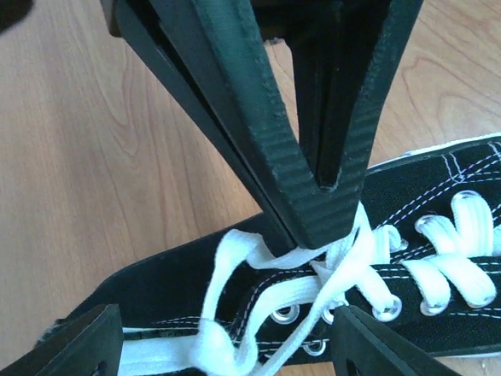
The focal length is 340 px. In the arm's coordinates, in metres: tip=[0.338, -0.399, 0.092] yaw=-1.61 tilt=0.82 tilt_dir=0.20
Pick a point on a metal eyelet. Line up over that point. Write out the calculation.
Metal eyelet: at (285, 315)
Where the gripper would land: (238, 327)
Error right in the image ≈ 0.015 m
Error up in the image ≈ 0.004 m
Image right, in the arm's axes = (cos(yaw), sin(yaw)) = (cos(-1.61), sin(-1.61)) = (-0.039, -0.999)
Image up, in the arm's axes = (-sin(yaw), cos(yaw)) = (0.999, -0.039)
Move = error right × image right + error up × image up = 0.015 × (-0.039, -0.999) + 0.004 × (0.999, -0.039) = (0.003, -0.015) m
New position = tip + move = (0.338, -0.399) + (0.003, -0.015) = (0.341, -0.414) m
Length of the move = √(0.003² + (-0.015)²) = 0.015 m
Already lined up (within 0.02 m)? 0.015 < 0.02, so yes
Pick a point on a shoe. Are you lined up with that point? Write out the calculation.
Shoe: at (443, 273)
Where the gripper would land: (238, 327)
Error right in the image ≈ 0.067 m
Error up in the image ≈ 0.017 m
Image right, in the arm's axes = (cos(yaw), sin(yaw)) = (cos(-1.61), sin(-1.61)) = (-0.039, -0.999)
Image up, in the arm's axes = (-sin(yaw), cos(yaw)) = (0.999, -0.039)
Move = error right × image right + error up × image up = 0.067 × (-0.039, -0.999) + 0.017 × (0.999, -0.039) = (0.014, -0.068) m
New position = tip + move = (0.338, -0.399) + (0.014, -0.068) = (0.352, -0.467) m
Length of the move = √(0.014² + (-0.068)²) = 0.069 m
Lined up (within 0.02 m)? 0.069 ≥ 0.02, so no
